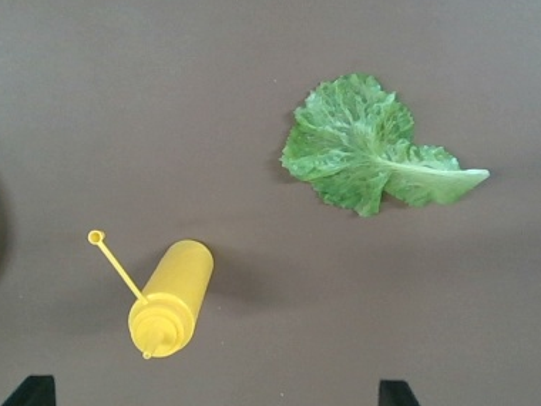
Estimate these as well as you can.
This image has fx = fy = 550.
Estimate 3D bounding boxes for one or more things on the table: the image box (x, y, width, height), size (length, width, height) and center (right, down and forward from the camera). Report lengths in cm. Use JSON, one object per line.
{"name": "yellow squeeze bottle", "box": [88, 231, 126, 128], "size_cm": [9.9, 4.7, 15.6], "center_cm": [-9.1, 4.6, 44.9]}
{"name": "green lettuce leaf", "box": [280, 74, 210, 143], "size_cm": [15.6, 10.8, 3.4], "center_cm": [9.0, -3.8, 49.1]}

